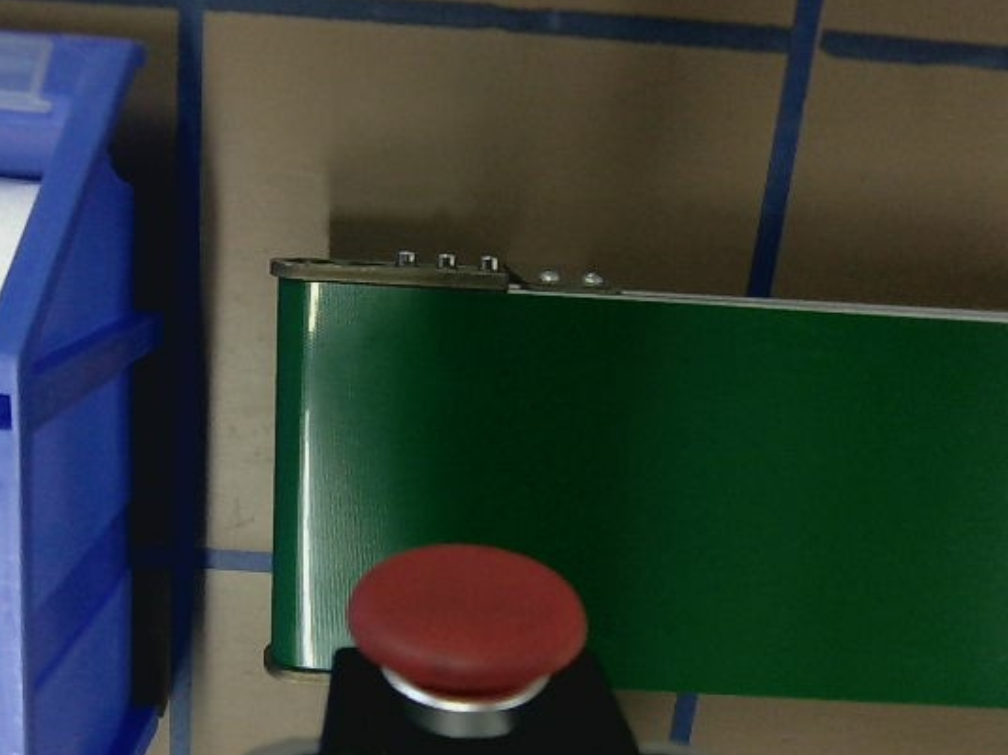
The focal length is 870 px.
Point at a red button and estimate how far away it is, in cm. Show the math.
Pixel: (470, 620)
Edge pixels: (350, 604), (585, 638)
Apparent size = sqrt((585 - 350)**2 + (638 - 604)**2) = 237 px
True size ~ 3.8 cm
Distance from the camera = focal length * true size / apparent size = 870 * 3.8 / 237 = 13.9 cm
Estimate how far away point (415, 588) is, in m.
0.145
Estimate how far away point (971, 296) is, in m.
0.352
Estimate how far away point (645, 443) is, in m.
0.298
